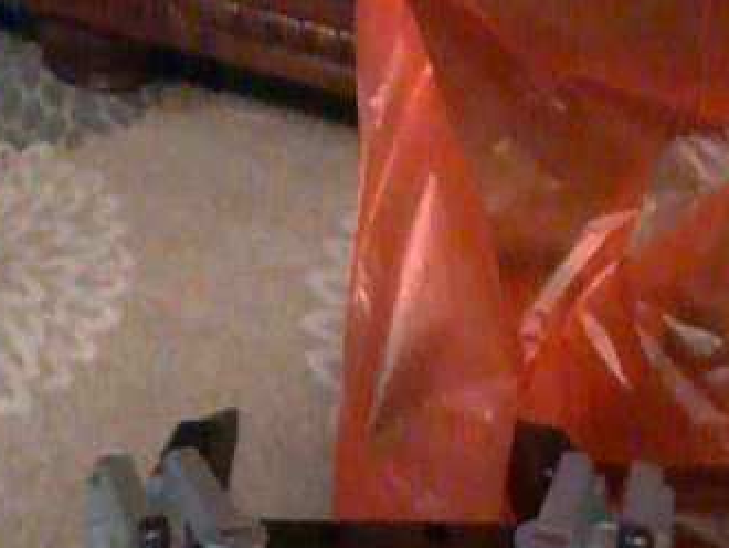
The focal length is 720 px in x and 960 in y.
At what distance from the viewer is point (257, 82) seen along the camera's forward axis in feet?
3.066

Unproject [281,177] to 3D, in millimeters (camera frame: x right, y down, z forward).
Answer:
(-95, -84, 820)

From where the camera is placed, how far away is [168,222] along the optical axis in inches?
29.26

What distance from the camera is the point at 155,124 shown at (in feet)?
2.772

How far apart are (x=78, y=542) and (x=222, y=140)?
0.421m

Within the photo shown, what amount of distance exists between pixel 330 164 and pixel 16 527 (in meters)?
0.458

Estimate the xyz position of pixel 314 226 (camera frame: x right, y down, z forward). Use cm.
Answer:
(-5.4, -4.0, 77.8)

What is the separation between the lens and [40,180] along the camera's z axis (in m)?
0.751

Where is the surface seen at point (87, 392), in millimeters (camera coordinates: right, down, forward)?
(-232, 73, 599)

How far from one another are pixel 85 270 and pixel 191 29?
23.6cm

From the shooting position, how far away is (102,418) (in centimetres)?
58.8

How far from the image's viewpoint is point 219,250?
73.1 centimetres

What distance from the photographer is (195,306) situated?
0.680 m

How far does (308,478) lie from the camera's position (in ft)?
1.928

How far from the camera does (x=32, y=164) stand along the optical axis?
76.1 centimetres
